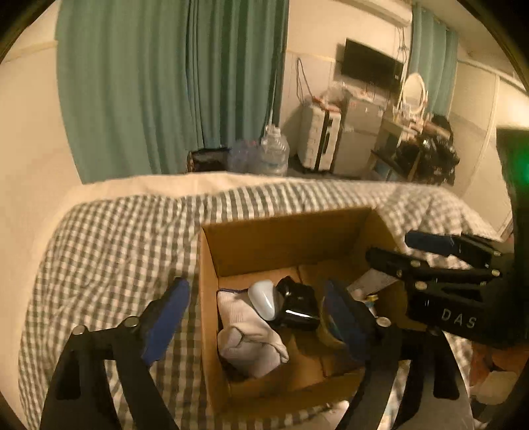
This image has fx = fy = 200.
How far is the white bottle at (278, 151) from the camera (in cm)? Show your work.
True size ≈ 24.2 cm
Opposite edges: (258, 148), (289, 153)
Size in the image = sqrt((289 - 258)^2 + (153 - 148)^2) = 31 px
Depth = focal length * true size / size in the image = 200 * 24.2 / 31 = 156.1 cm
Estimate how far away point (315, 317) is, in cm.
21.3
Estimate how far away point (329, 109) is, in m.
1.443
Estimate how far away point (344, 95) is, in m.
1.468
